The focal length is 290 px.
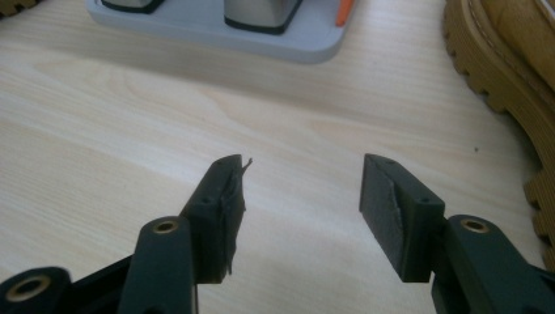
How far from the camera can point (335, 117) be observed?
0.606ft

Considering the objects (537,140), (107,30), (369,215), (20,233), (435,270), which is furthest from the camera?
(107,30)

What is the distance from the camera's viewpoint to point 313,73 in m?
0.205

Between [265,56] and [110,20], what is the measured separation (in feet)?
0.493

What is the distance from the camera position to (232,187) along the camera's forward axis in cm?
8.4

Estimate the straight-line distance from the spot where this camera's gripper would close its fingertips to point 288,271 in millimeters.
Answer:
61

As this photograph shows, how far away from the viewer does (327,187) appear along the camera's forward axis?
0.163m

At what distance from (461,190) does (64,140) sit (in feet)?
0.840

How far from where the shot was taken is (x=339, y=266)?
14.2 centimetres

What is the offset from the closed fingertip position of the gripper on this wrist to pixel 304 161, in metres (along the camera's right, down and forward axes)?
(0.008, -0.004, 0.060)

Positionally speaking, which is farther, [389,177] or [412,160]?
[412,160]

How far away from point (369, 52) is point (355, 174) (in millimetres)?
100

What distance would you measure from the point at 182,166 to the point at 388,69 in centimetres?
15.4

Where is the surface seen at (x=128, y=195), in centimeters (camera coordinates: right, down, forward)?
(-9.1, 2.4, 17.4)

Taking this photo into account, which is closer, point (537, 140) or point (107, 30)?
point (537, 140)

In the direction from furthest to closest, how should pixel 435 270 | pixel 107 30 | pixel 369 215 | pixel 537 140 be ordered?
pixel 107 30
pixel 537 140
pixel 369 215
pixel 435 270

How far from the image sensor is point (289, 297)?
0.454 ft

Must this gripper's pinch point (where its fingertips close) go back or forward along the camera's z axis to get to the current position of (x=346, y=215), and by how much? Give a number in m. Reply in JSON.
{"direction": "forward", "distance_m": 0.042}

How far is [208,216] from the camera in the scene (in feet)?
0.228

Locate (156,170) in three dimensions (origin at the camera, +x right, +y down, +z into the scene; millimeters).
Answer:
(-77, 9, 180)

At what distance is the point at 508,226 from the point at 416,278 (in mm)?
104

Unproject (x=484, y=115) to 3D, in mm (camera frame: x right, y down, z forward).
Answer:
(127, -25, 173)

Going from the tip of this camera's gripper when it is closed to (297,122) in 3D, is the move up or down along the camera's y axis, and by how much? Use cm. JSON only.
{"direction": "up", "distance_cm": 2.9}

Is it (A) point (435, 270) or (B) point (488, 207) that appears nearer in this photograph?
(A) point (435, 270)

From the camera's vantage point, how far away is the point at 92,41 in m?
0.251

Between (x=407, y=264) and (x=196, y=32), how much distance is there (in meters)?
0.221

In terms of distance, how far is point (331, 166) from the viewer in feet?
0.553
